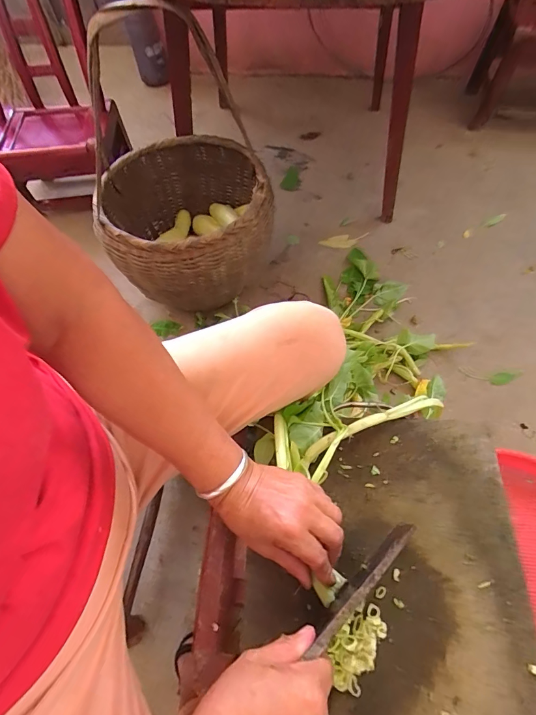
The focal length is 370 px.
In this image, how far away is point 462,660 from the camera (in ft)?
1.153

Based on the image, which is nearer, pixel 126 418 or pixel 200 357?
pixel 126 418

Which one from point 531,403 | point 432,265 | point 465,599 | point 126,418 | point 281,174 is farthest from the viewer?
point 281,174

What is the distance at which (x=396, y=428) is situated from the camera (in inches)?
17.89

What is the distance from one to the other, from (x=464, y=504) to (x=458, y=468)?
0.039 metres

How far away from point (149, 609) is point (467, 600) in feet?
1.918

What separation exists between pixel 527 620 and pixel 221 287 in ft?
2.391

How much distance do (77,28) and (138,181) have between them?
40.9cm

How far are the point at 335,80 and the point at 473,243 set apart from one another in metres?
0.872

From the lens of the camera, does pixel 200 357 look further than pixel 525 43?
No

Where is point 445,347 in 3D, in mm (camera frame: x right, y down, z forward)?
(446, -27, 939)

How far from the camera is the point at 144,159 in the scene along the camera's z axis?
865 millimetres

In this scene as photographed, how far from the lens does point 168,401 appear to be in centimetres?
32.8

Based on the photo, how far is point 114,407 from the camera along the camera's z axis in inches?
12.59

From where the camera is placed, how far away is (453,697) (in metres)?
0.339

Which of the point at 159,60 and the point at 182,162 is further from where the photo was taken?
the point at 159,60

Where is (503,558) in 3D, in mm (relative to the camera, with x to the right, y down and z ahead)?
(239, 204, 386)

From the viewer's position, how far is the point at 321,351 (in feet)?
1.360

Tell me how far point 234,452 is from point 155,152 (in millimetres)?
781

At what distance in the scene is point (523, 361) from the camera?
3.082 ft

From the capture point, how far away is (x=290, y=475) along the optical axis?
389 mm

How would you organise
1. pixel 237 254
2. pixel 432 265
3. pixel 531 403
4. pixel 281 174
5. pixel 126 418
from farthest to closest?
pixel 281 174, pixel 432 265, pixel 531 403, pixel 237 254, pixel 126 418

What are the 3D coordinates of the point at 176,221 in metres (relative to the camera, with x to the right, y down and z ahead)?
(-0.255, -0.378, 1.015)
